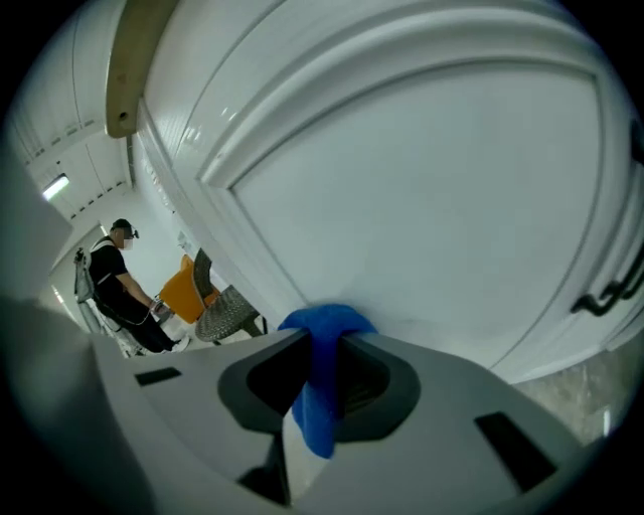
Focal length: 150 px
Range to the blue cloth at column 322, row 387 in centimetres? Format: JSON
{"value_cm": 9.2}

What is the depth value of the point at column 214, row 255 in centimetres? Format: JSON
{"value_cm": 13.0}

How far is the point at column 365, row 236 to the point at column 214, row 255 in centimetres? Format: JSON
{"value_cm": 14.2}

Give me the range from the camera to the white panelled cabinet door at column 424, row 200. [centimetres] Format: JSON
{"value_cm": 4.6}

